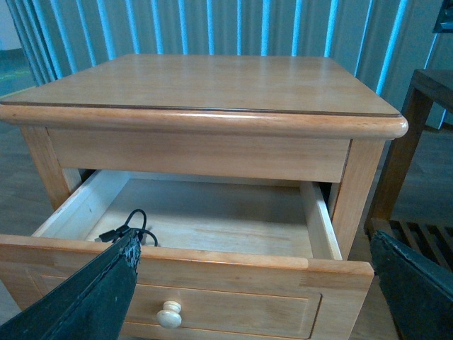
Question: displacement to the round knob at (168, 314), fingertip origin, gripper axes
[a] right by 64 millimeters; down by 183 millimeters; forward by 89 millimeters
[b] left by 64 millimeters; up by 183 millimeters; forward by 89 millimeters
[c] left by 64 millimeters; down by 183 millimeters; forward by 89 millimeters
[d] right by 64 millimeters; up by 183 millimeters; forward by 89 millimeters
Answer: [c]

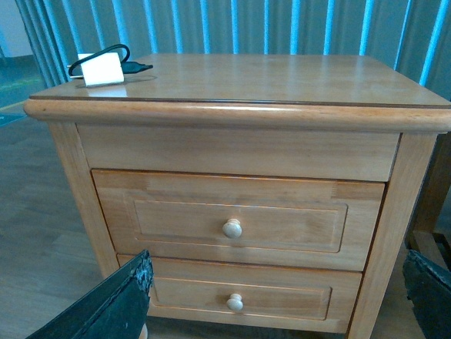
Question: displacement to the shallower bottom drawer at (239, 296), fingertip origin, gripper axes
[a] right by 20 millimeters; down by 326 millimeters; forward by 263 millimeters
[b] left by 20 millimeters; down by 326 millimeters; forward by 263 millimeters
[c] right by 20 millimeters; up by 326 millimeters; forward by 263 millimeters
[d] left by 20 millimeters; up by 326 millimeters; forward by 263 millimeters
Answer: [b]

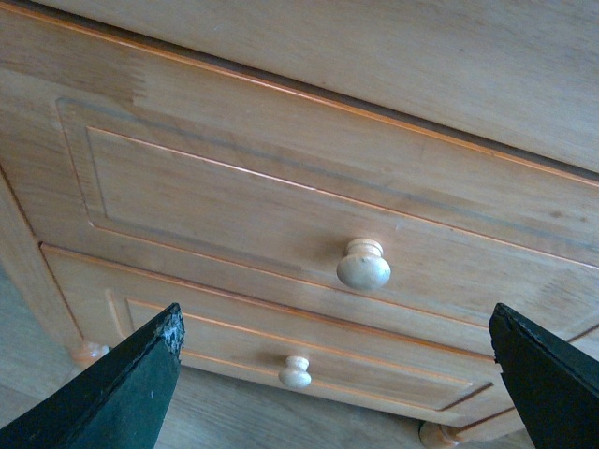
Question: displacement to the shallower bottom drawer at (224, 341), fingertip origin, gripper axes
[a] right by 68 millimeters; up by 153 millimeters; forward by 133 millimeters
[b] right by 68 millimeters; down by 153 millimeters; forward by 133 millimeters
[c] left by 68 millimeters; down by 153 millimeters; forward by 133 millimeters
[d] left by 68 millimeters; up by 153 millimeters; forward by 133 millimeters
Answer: [c]

